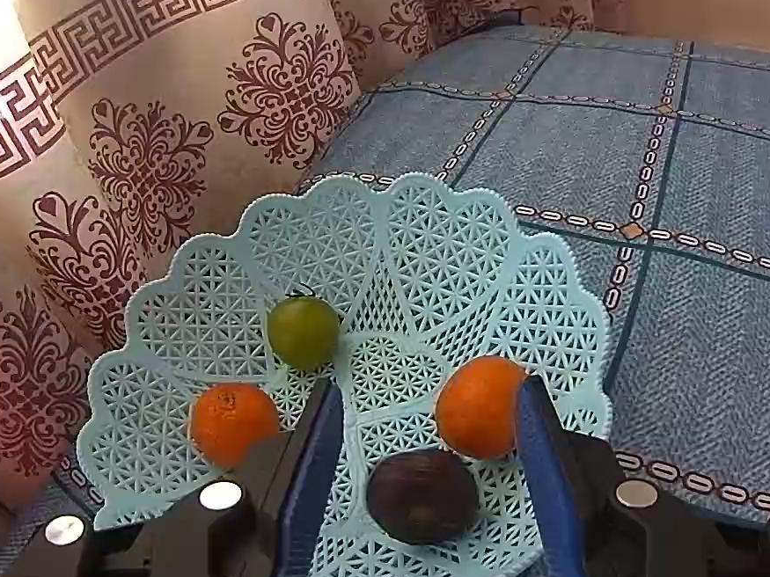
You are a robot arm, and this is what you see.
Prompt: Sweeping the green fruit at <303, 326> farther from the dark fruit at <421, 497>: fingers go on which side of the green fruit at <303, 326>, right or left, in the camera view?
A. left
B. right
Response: B. right

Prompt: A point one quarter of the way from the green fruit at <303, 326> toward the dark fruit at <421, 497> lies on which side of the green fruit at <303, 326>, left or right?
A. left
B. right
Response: B. right

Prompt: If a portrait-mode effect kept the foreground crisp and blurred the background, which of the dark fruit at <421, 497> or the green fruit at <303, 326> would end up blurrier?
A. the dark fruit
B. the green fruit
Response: B. the green fruit

